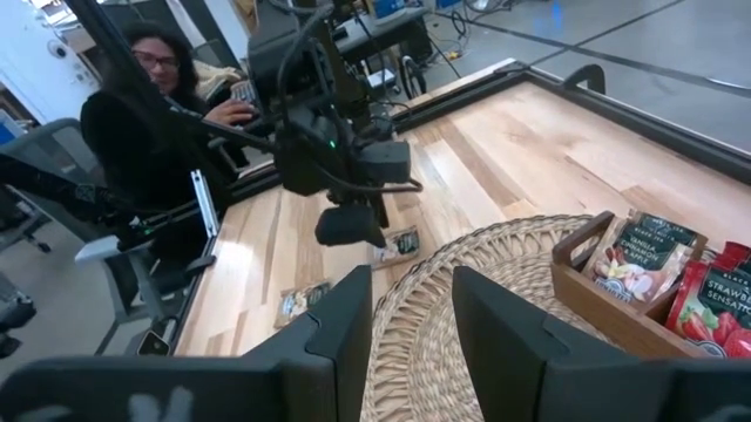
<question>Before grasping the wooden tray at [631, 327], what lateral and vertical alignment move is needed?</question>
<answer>183 millimeters right / 126 millimeters down.</answer>
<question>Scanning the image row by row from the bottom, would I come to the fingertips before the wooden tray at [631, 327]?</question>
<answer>No.</answer>
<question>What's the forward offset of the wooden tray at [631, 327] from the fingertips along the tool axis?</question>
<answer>Around 142 millimeters.</answer>
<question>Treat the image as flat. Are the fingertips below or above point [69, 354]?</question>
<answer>Above.</answer>
